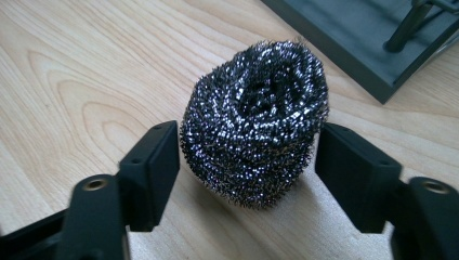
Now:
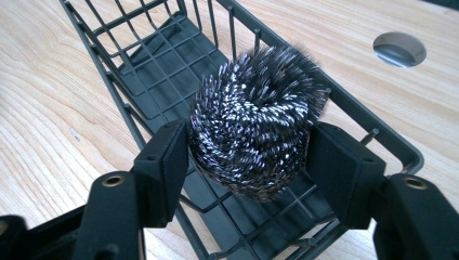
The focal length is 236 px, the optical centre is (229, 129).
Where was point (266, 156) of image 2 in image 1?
moved
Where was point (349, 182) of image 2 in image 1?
on the gripper
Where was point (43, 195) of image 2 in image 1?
[119, 32]
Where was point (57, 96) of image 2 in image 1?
out of view
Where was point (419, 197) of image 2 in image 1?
on the gripper
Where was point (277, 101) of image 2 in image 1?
moved
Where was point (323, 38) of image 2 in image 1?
out of view
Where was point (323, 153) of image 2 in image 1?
on the gripper
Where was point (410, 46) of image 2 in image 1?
out of view
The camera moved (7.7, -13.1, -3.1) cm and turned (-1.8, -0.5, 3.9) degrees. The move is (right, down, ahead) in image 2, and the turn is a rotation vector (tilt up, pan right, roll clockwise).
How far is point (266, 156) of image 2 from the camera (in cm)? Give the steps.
Same point in image 1: it moved, so can't triangulate
Estimated depth: about 8.5 cm
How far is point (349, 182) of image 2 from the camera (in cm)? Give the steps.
Same point in image 1: it moves with the camera, so can't triangulate
Estimated depth: about 7.2 cm
